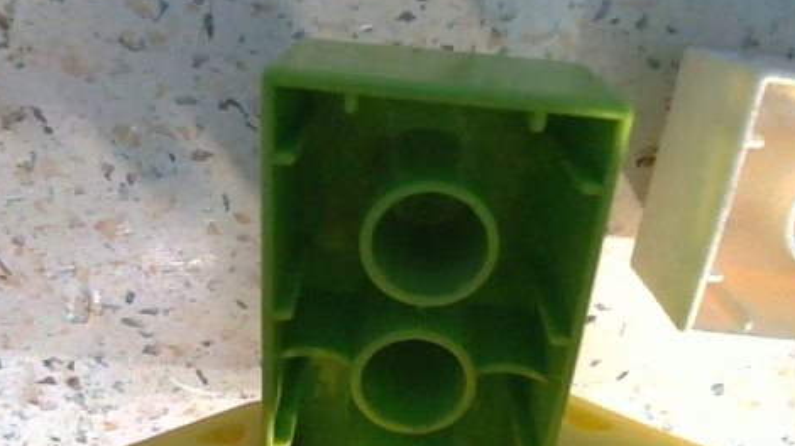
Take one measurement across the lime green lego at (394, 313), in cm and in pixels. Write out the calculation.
Physical size ~ 3.2 cm
Opposite edges: (261, 313), (586, 313)
Size in the image = 586 - 261 = 325 px
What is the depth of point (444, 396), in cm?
7.7
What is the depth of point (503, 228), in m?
0.079
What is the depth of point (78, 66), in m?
0.091
